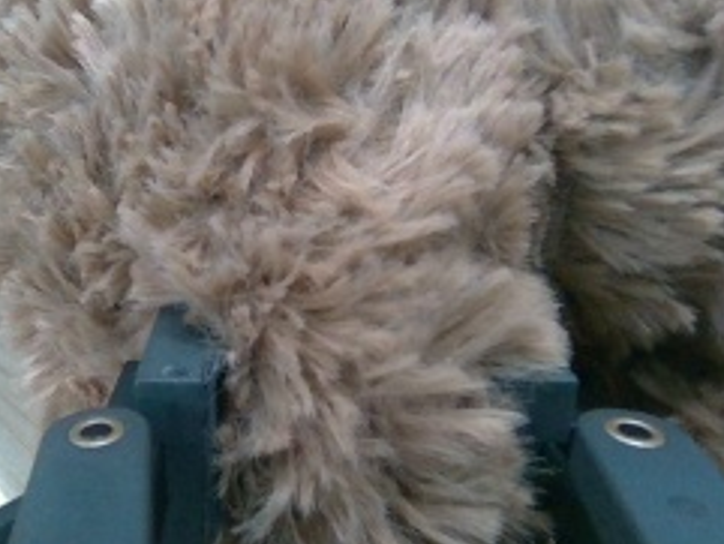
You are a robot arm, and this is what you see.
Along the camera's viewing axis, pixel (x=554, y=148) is 88 mm out.
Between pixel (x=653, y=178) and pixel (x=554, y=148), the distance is 12 mm.
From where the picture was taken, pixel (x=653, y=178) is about 86 mm away.
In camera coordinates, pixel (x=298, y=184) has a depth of 80 mm.
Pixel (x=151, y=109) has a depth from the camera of 84 mm.
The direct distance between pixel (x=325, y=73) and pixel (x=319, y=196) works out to 16 mm.
